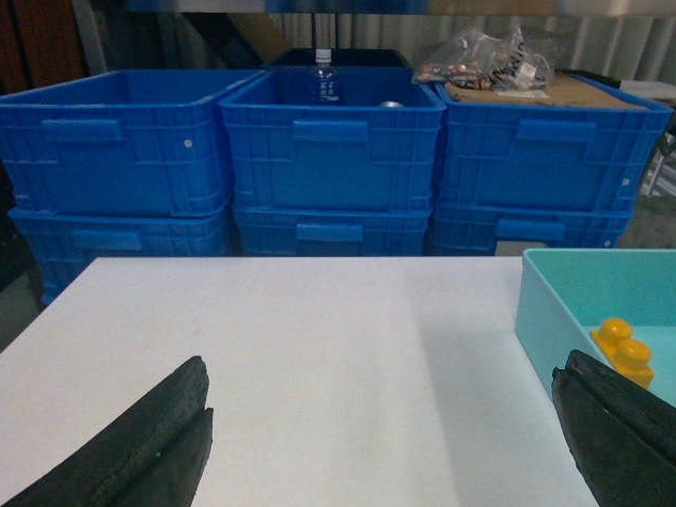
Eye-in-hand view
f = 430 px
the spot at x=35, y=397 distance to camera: 414 mm
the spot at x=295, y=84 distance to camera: 948 mm
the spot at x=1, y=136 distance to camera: 594 mm
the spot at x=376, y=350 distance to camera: 464 mm
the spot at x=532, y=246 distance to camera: 700 mm
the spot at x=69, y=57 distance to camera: 917 mm
